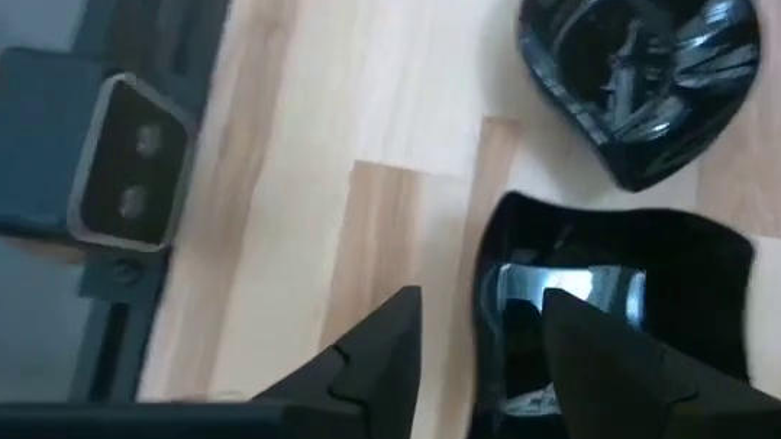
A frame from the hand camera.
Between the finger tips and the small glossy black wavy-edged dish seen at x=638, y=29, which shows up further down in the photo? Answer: The finger tips
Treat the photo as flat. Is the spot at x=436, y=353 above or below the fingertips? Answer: Below
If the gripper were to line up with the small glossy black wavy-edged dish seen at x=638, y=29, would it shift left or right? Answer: Right
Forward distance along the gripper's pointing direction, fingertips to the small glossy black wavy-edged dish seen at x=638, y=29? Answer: 8.4 centimeters
